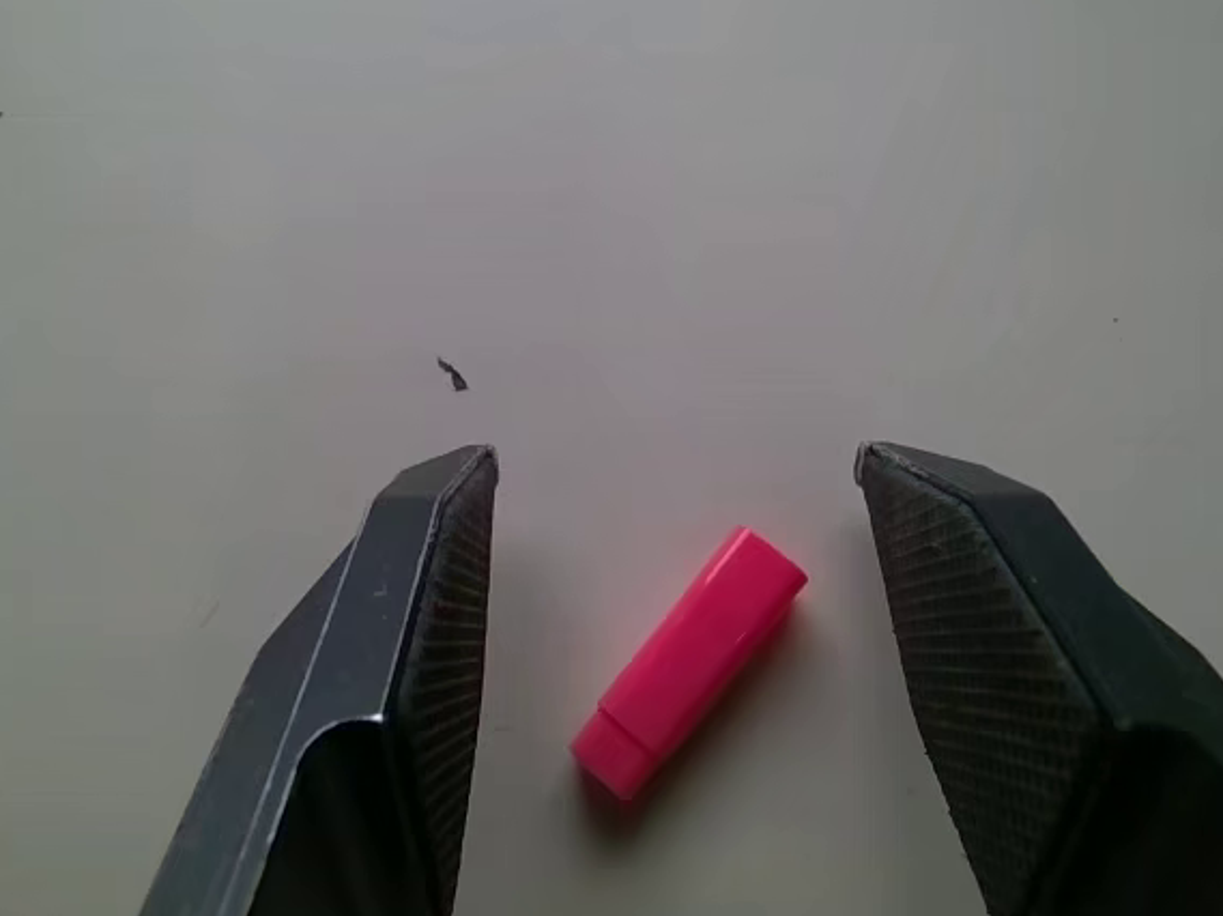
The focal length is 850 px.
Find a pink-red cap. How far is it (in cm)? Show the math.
Location: (691, 659)
Edge pixels: (592, 779), (781, 553)
Size in the image = sqrt((781 - 592)**2 + (779 - 553)**2) = 295 px
Actual size ~ 3.5 cm
Depth = focal length * actual size / size in the image = 850 * 3.5 / 295 = 10.1 cm
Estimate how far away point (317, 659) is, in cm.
6.4
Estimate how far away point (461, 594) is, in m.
0.076
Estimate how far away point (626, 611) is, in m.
0.110
